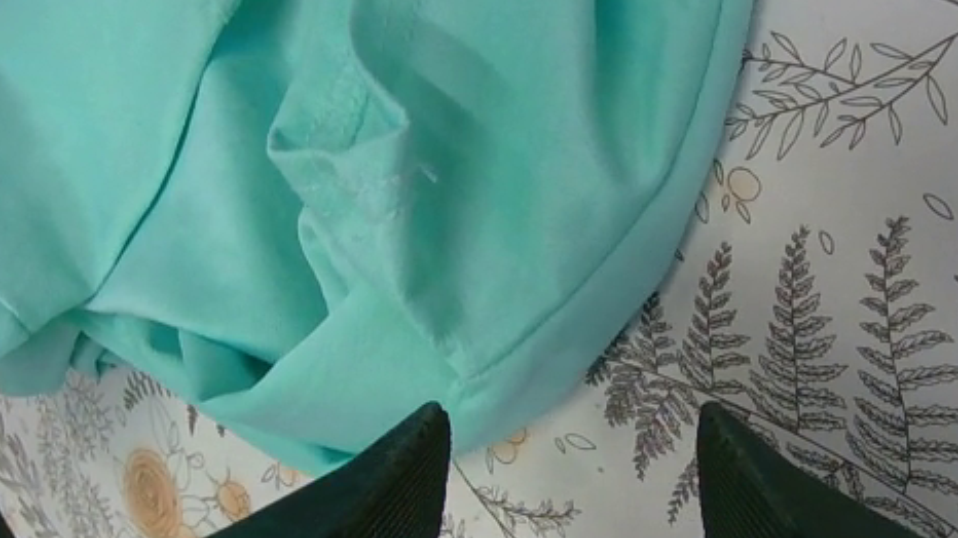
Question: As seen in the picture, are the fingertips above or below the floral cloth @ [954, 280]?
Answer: Below.

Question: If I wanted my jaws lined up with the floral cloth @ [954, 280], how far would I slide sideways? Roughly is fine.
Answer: Right by 7 cm.

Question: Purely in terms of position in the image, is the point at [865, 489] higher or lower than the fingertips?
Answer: Lower.

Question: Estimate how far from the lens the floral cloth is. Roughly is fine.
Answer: 16 cm.

